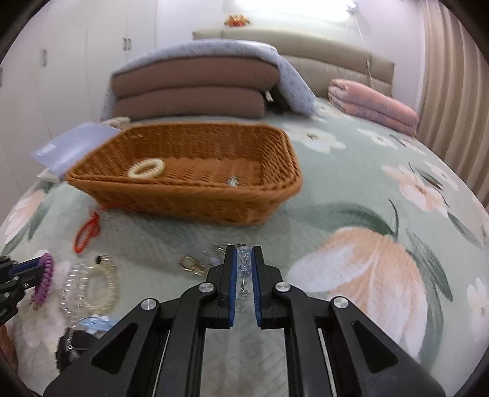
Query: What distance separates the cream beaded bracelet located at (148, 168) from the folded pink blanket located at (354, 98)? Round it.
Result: roughly 116 centimetres
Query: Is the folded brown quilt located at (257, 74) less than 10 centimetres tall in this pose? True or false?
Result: false
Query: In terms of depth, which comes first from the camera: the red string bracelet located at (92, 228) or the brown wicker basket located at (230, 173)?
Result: the red string bracelet
